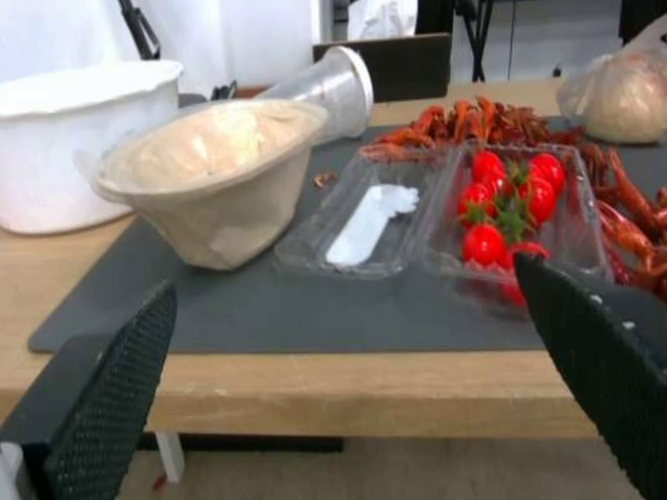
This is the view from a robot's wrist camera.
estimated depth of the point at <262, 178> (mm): 266
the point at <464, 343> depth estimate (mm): 223
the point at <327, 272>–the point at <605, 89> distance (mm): 377
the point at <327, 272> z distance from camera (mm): 267
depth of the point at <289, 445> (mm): 1135
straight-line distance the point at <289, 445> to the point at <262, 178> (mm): 979
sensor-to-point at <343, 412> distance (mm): 204
